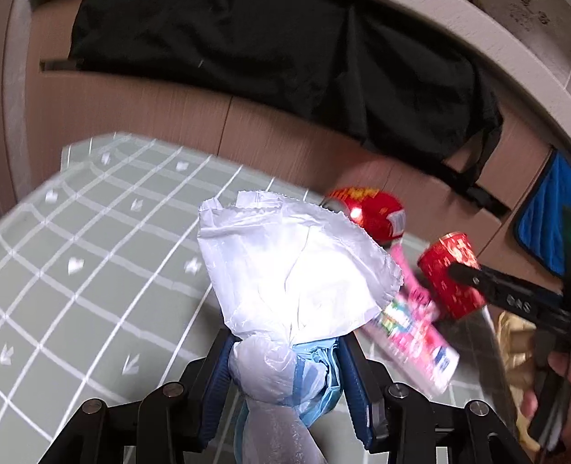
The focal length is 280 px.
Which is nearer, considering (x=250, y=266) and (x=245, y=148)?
(x=250, y=266)

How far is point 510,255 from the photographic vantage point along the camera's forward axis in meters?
0.364

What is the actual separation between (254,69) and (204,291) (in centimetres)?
25.6

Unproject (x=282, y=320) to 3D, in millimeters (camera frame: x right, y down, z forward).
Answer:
(-1, 34, 104)

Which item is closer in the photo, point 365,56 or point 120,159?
point 365,56

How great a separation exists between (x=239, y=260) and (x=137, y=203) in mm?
202

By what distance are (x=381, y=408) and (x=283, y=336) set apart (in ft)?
0.154

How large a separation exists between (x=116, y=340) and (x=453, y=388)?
28.6 cm

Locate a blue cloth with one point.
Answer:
(559, 215)

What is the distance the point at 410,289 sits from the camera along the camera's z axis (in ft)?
0.867

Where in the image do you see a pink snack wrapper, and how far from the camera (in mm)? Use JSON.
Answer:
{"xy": [413, 338], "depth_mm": 200}

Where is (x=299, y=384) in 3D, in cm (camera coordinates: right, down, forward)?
(0.5, 5.4, 9.0)

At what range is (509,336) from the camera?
29.6 centimetres

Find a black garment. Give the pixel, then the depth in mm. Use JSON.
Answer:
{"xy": [262, 55], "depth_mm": 279}

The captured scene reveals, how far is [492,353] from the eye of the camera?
0.250m

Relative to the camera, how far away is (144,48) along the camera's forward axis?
0.286 m

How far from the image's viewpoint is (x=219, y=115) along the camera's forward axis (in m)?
0.349

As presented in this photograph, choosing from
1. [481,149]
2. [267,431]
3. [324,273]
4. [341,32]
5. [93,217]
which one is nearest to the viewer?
[267,431]

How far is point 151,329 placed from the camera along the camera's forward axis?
0.549 feet

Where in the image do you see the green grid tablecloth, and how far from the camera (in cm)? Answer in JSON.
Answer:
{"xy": [57, 274], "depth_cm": 16.7}

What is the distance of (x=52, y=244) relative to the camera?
0.184m
